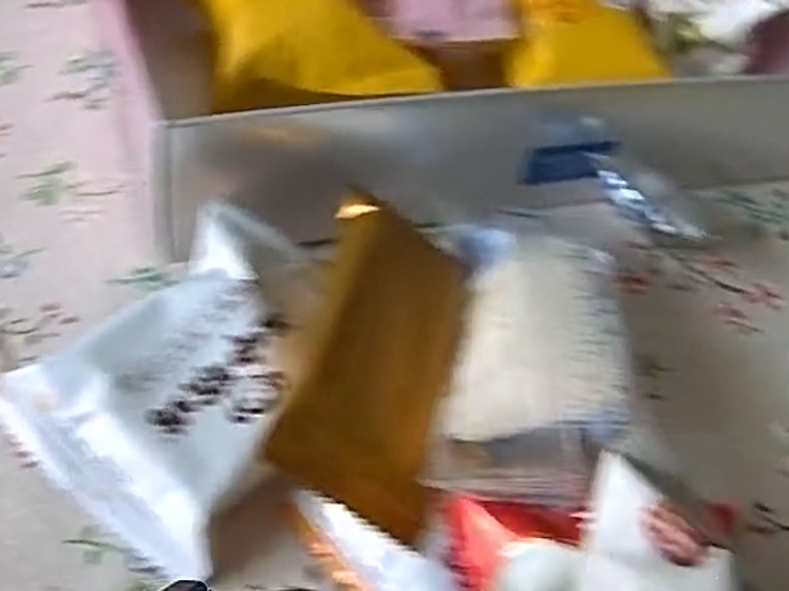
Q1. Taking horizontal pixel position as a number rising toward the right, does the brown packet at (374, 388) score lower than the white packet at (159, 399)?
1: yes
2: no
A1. 2

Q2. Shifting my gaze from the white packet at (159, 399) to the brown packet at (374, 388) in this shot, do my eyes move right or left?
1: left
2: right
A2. 2

